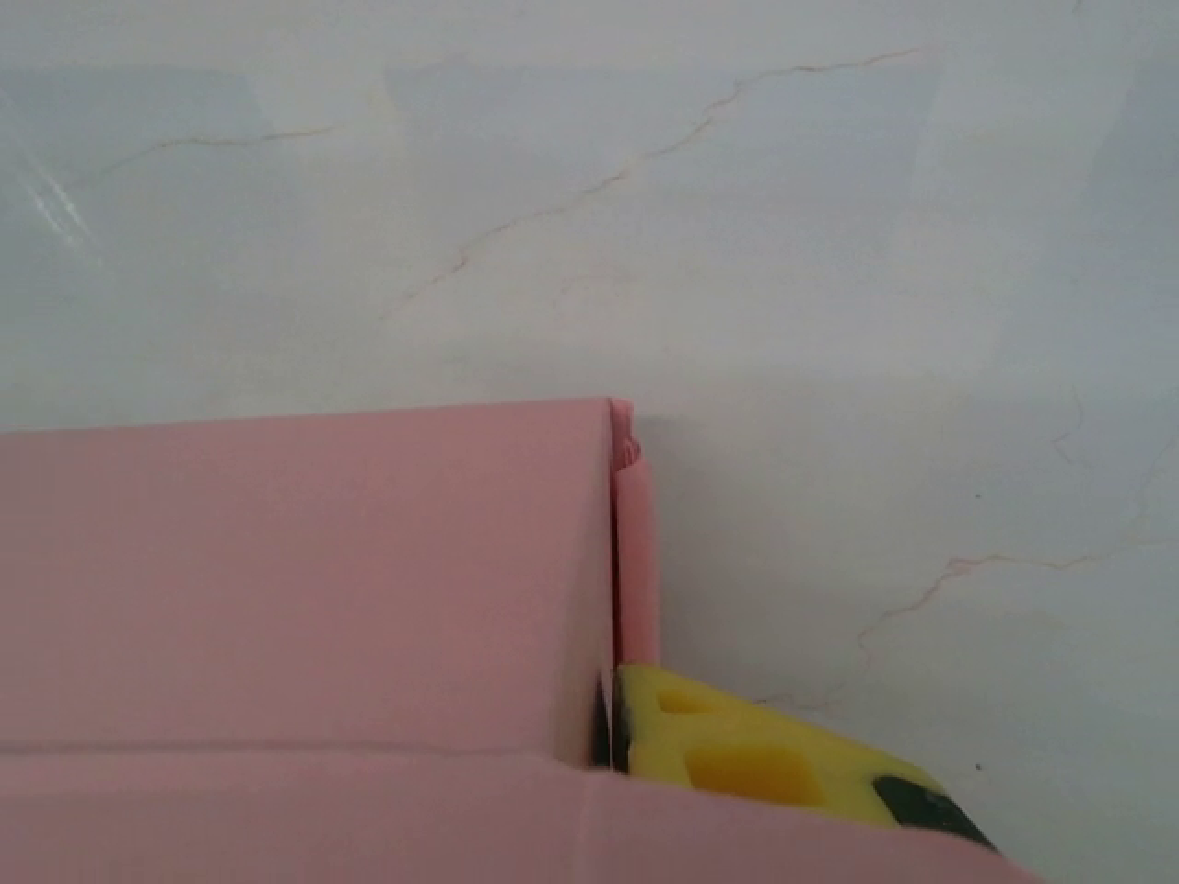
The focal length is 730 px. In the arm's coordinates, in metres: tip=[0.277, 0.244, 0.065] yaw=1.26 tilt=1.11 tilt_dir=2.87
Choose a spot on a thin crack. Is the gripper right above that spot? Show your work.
Thin crack: at (739, 91)
Where the gripper would land: (619, 788)
Error right in the picture ≈ 0.052 m
Error up in the picture ≈ 0.243 m
Picture right, in the arm's axes = (cos(yaw), sin(yaw)) = (cos(1.26), sin(1.26)) = (0.306, 0.952)
Picture up, in the arm's axes = (-sin(yaw), cos(yaw)) = (-0.952, 0.306)
Move = error right × picture right + error up × picture up = 0.052 × (0.306, 0.952) + 0.243 × (-0.952, 0.306) = (-0.215, 0.124) m
New position = tip + move = (0.277, 0.244) + (-0.215, 0.124) = (0.062, 0.368) m
Length of the move = √((-0.215)² + 0.124²) = 0.248 m
Lined up (within 0.02 m)? 0.248 ≥ 0.02, so no
